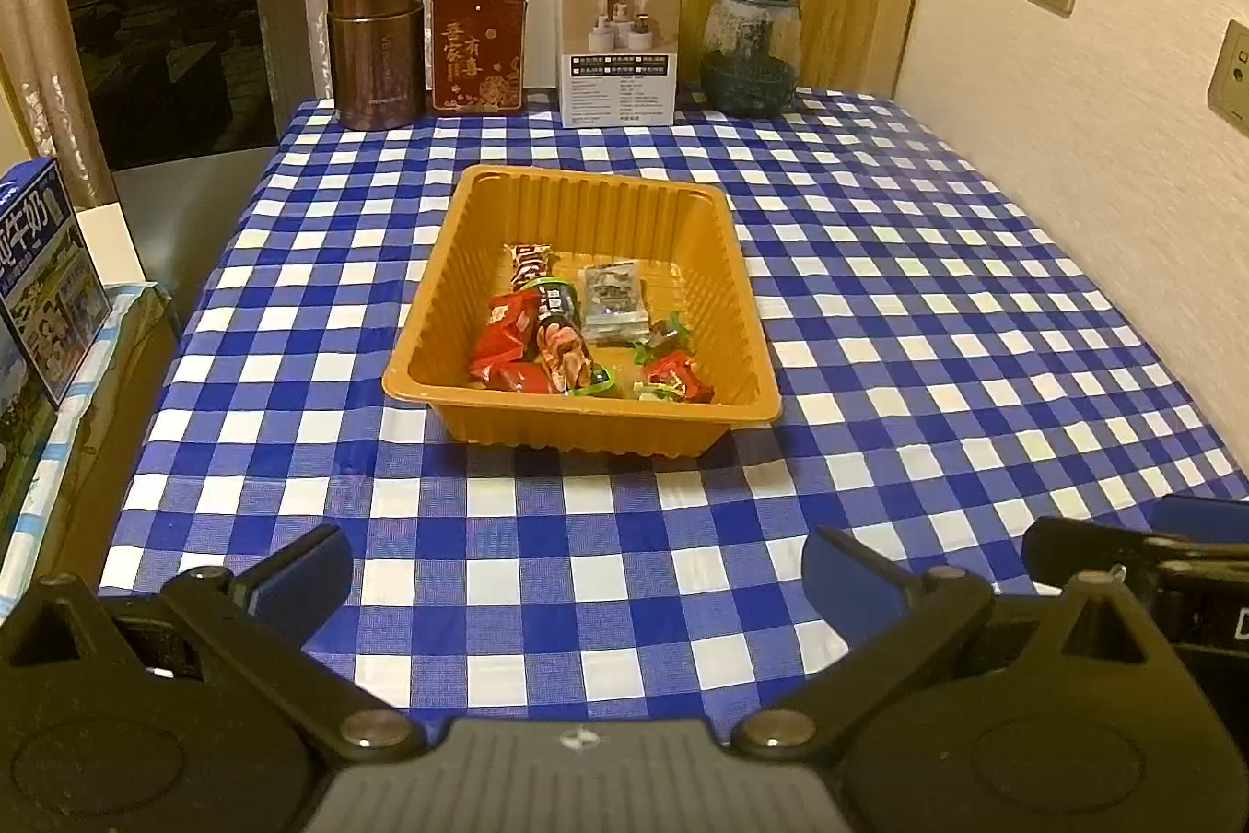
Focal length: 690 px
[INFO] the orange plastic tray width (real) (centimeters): 21.4
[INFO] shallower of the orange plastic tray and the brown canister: orange plastic tray
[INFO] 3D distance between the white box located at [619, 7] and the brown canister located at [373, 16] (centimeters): 27.3
